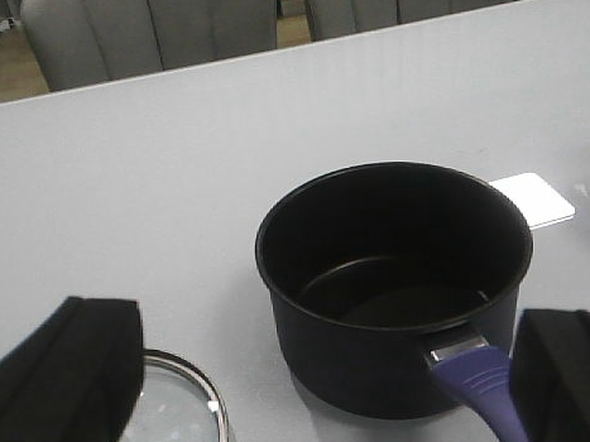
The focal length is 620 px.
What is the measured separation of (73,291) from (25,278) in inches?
1.97

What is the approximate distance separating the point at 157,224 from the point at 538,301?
33.5 centimetres

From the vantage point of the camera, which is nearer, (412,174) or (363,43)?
(412,174)

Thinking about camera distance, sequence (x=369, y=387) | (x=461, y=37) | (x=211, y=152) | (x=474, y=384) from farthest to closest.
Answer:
(x=461, y=37), (x=211, y=152), (x=369, y=387), (x=474, y=384)

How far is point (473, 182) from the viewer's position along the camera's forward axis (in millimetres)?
413

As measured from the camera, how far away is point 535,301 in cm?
43.6

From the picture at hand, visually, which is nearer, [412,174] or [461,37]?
[412,174]

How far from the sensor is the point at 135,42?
4.235 feet

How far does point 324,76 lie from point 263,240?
0.468 meters

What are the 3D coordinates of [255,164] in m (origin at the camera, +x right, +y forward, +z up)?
(-0.041, 0.645, 0.059)

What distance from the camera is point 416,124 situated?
0.679m

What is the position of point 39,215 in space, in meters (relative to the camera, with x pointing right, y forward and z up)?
(-0.244, 0.612, 0.006)

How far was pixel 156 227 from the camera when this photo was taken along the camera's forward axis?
0.571 metres

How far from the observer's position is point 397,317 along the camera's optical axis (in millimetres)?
438

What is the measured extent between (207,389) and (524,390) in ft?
1.064

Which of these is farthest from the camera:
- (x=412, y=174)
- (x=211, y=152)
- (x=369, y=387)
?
(x=211, y=152)

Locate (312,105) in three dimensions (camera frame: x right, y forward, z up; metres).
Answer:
(0.021, 0.746, 0.140)

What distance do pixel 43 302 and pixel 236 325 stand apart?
16.4cm

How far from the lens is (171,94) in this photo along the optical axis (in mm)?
819

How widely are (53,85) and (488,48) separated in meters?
0.819

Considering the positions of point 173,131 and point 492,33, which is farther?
point 492,33

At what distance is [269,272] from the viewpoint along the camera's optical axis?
0.390m

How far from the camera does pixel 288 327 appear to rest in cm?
36.5
